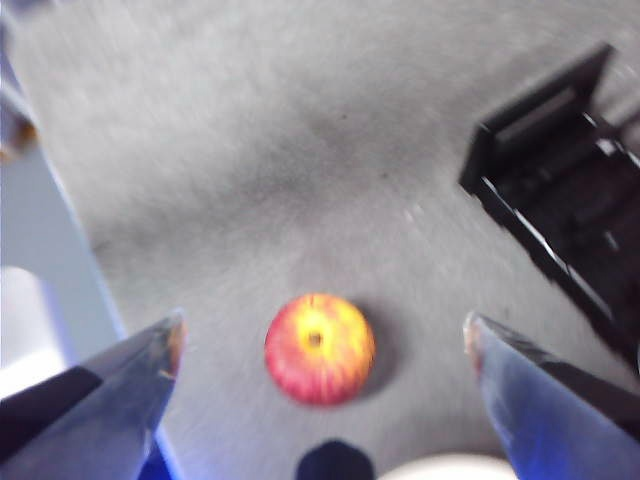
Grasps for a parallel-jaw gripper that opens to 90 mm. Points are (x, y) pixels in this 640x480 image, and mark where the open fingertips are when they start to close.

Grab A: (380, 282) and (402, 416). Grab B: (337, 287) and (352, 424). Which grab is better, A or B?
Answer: B

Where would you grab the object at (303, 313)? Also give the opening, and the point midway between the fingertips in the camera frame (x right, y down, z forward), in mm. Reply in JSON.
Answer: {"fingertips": [[265, 395], [376, 314]], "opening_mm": 90, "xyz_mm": [-4, 76, 299]}

